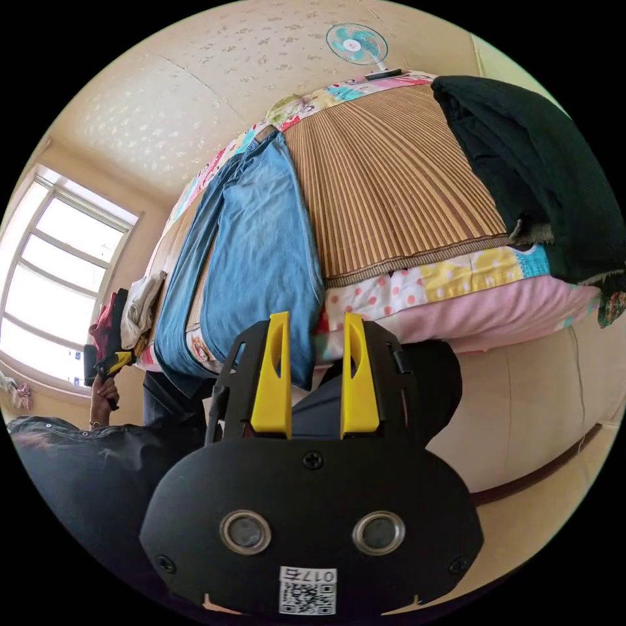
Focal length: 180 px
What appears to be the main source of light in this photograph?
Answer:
Bright daylight enters through the window on the left.
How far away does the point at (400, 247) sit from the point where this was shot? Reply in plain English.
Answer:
0.183 m.
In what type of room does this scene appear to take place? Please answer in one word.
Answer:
Bedroom
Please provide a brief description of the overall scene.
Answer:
A fisheye view shows a black gripper with yellow jaws in front of a bed covered with patterned bedding and a brown striped mat. A pair of blue jeans and a dark piece of fabric are laid across the bed, with further clothing piled toward the left. An electric fan stands at the far side, and a bright window is visible on the left.
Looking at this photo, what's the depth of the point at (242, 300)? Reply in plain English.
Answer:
I'd estimate 0.276 m.
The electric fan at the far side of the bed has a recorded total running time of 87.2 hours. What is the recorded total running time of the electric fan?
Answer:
87.2 hours
